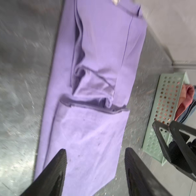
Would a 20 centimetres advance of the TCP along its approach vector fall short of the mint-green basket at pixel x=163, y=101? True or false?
True
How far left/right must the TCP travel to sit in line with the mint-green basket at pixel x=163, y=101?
Right 0.270 metres
